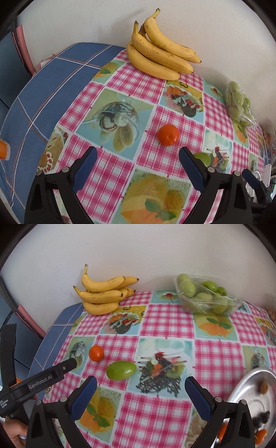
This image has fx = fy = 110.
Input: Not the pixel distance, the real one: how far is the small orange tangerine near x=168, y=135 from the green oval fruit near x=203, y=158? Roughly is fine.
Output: About 8 centimeters.
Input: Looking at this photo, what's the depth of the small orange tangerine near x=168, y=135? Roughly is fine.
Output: About 16 centimeters.
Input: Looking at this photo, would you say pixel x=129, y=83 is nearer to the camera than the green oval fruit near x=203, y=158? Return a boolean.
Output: False
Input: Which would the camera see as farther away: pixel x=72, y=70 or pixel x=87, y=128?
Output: Pixel x=72, y=70.
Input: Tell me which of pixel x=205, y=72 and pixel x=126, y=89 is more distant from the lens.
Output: Pixel x=205, y=72.
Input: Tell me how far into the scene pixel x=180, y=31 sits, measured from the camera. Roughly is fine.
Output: About 22 centimeters.
